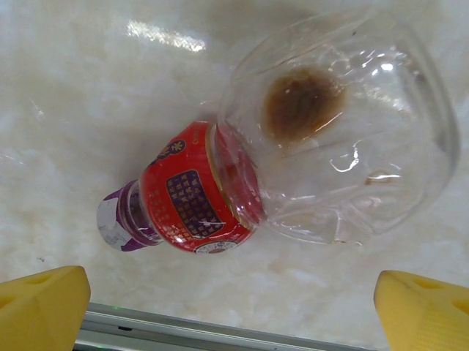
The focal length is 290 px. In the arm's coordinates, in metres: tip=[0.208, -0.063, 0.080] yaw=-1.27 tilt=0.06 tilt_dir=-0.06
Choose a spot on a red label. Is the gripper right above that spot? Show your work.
Red label: at (187, 208)
Spot straight below the gripper: (230, 242)
Error right in the image ≈ -0.016 m
Error up in the image ≈ 0.016 m
Image right, in the arm's axes = (cos(yaw), sin(yaw)) = (cos(-1.27), sin(-1.27)) = (0.296, -0.955)
Image up, in the arm's axes = (-sin(yaw), cos(yaw)) = (0.955, 0.296)
Move = error right × image right + error up × image up = -0.016 × (0.296, -0.955) + 0.016 × (0.955, 0.296) = (0.011, 0.020) m
Target = tip + move = (0.208, -0.063) + (0.011, 0.020) = (0.219, -0.043) m
Length of the move = √(0.011² + 0.020²) = 0.023 m
Lined up (within 0.02 m)? 0.023 ≥ 0.02, so no
